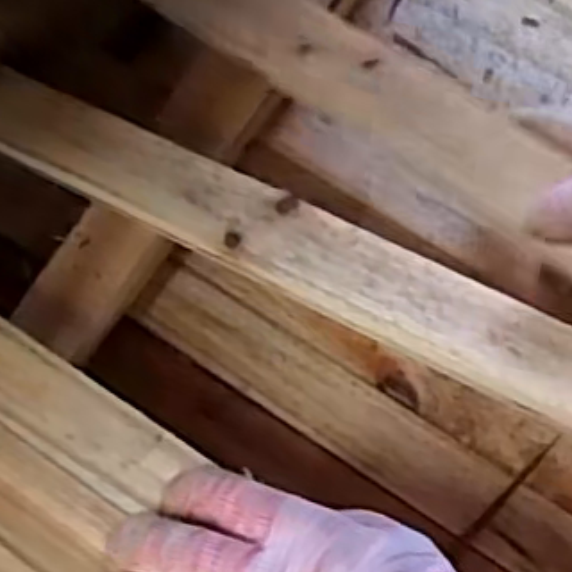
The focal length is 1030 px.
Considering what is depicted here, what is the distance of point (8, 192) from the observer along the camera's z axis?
0.642 metres

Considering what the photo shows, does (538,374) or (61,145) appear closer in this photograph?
(538,374)

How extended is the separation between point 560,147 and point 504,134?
28mm

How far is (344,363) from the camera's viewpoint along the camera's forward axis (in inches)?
21.48

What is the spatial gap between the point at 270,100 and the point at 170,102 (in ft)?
0.222

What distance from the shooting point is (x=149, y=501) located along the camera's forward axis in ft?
1.550

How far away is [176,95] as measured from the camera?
62.8 cm

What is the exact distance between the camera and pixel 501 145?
513mm

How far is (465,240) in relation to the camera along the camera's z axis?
55.3 cm

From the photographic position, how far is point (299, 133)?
59.4 centimetres

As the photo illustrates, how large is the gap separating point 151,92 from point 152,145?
10.5cm

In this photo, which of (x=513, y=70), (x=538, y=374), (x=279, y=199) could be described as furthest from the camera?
(x=513, y=70)

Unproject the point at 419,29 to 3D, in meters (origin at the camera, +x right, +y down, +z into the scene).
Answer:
(0.078, -0.149, 0.611)

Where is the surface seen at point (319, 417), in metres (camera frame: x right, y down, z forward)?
(0.017, 0.069, 0.537)

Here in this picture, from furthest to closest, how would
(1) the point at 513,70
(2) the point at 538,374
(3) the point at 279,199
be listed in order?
1. (1) the point at 513,70
2. (3) the point at 279,199
3. (2) the point at 538,374

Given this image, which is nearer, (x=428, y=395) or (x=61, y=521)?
(x=61, y=521)

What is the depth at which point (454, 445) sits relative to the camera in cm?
52.0

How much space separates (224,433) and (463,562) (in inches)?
5.58

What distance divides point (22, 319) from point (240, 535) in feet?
0.618

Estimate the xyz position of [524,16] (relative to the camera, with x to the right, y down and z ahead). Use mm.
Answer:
(139, -155, 601)

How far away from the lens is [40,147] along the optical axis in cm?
55.3

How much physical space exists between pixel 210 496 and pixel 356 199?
0.683 feet

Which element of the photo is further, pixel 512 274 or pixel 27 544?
pixel 512 274
